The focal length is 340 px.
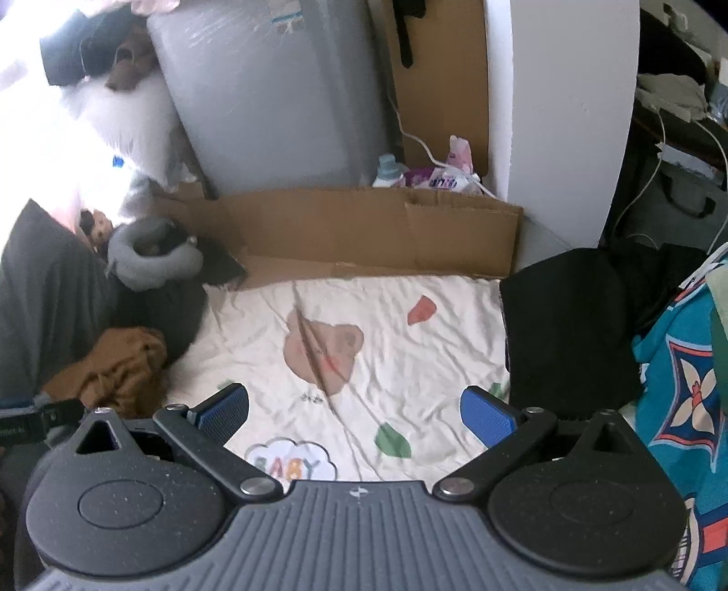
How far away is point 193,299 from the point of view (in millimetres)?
807

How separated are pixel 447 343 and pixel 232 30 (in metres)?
0.827

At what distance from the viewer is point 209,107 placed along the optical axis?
669mm

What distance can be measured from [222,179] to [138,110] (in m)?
0.328

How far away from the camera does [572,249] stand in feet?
2.085

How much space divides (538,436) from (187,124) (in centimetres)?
97.1

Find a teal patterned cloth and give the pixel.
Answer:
(683, 387)

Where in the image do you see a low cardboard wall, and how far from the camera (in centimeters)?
(364, 232), 81.7 centimeters

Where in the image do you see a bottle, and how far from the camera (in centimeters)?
(387,171), 77.7 centimeters

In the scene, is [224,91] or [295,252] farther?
[295,252]

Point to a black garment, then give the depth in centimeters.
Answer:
(564,328), 56.8 centimeters

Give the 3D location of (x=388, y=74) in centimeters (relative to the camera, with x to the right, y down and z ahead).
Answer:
(7.4, -64.5, 78.4)

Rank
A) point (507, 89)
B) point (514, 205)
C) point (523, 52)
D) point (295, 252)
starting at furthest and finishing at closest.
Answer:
point (295, 252), point (514, 205), point (507, 89), point (523, 52)

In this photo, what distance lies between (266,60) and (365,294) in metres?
0.592

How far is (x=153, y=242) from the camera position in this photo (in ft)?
2.942

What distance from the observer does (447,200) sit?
26.95 inches

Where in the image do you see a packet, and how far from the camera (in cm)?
[437, 177], 71.4 cm

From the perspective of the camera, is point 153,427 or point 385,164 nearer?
point 153,427

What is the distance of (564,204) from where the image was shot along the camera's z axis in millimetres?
598

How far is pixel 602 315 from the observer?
0.557m

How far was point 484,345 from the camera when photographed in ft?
2.172

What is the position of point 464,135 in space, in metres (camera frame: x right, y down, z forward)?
(0.286, -0.475, 0.833)
